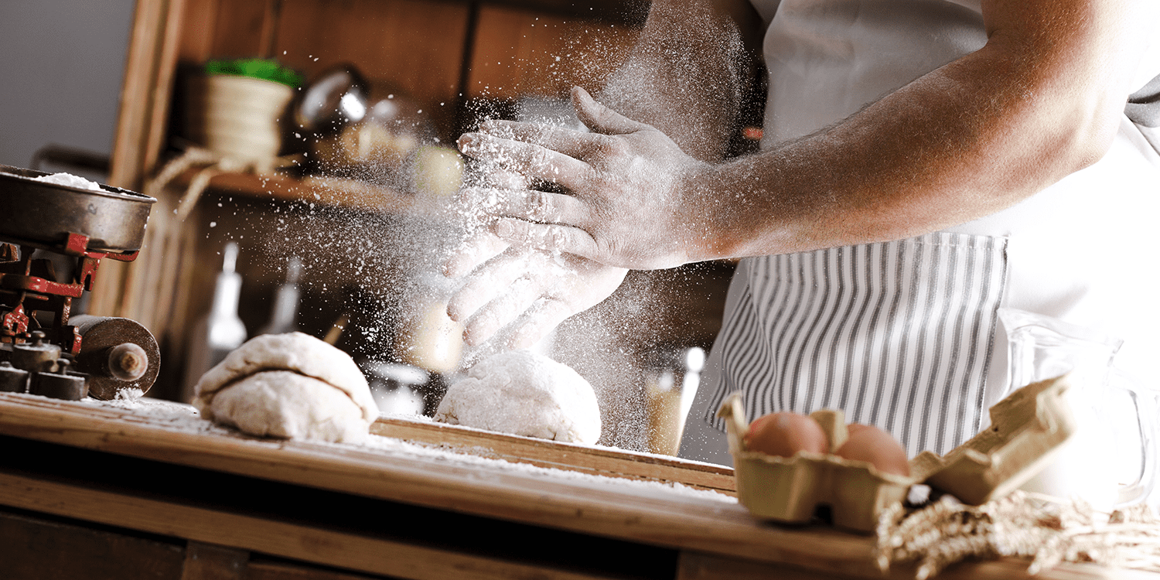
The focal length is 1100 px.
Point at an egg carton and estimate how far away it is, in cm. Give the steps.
Location: (875, 487)
Edges: (739, 487), (1073, 431)
Apparent size = sqrt((1073 - 739)^2 + (487 - 431)^2) = 339 px
Real size ≈ 19.5 cm
Distance from the camera = focal length * real size / apparent size = 1100 * 19.5 / 339 = 63.3 cm
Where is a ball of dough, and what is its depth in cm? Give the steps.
Location: (294, 359)
Edges: (210, 369), (361, 371)
Apparent size = sqrt((361 - 210)^2 + (371 - 369)^2) = 151 px
Real size ≈ 10.8 cm
Distance from the camera = focal length * real size / apparent size = 1100 * 10.8 / 151 = 78.7 cm
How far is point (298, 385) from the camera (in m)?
0.77
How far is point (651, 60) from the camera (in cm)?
125.3
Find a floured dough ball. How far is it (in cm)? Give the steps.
Location: (289, 390)
Edges: (199, 380), (373, 399)
Apparent size = sqrt((373 - 199)^2 + (399 - 380)^2) = 175 px
Real size ≈ 12.4 cm
Distance from the camera = focal length * real size / apparent size = 1100 * 12.4 / 175 = 77.9 cm
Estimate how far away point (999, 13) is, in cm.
92.9
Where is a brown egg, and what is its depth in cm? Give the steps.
Location: (786, 435)
Edges: (746, 433), (828, 440)
Apparent size = sqrt((828 - 746)^2 + (440 - 433)^2) = 82 px
Real size ≈ 4.9 cm
Distance from the camera = focal length * real size / apparent size = 1100 * 4.9 / 82 = 65.7 cm
